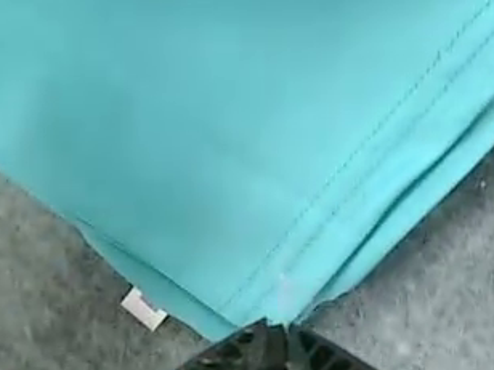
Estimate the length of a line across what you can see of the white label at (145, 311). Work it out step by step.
Real span ~ 1.5 cm
Endpoints: (125, 294), (161, 324)
Span in the image = sqrt((161 - 125)**2 + (324 - 294)**2) = 47 px
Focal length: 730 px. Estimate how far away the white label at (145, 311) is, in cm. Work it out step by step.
Depth = focal length * real span / span in the image = 730 * 1.5 / 47 = 23.3 cm
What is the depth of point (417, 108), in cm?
21.2
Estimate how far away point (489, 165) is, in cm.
22.7
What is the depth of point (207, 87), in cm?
21.4
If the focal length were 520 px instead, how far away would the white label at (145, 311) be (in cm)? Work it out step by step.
Depth = focal length * real span / span in the image = 520 * 1.5 / 47 = 16.6 cm
